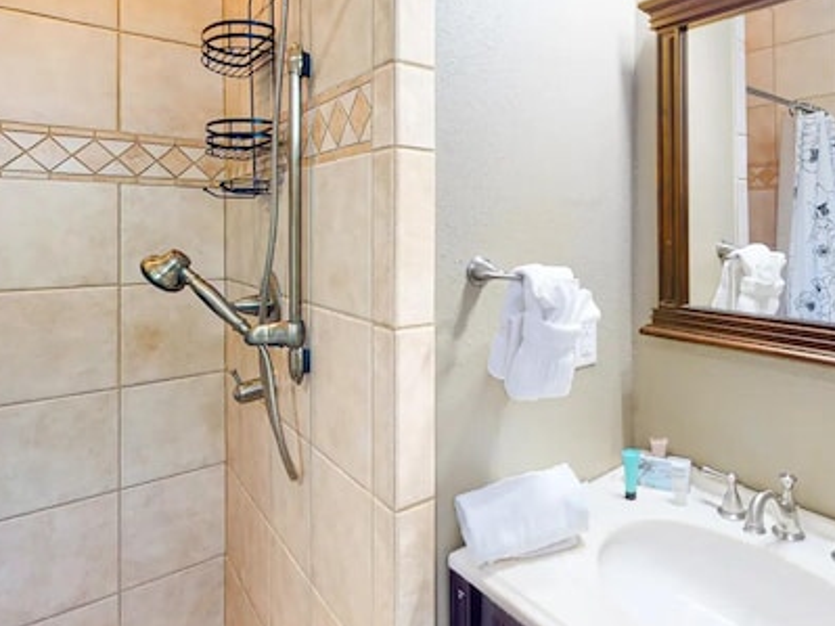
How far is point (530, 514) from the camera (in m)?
0.919
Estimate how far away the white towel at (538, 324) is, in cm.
93.4
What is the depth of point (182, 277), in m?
1.148
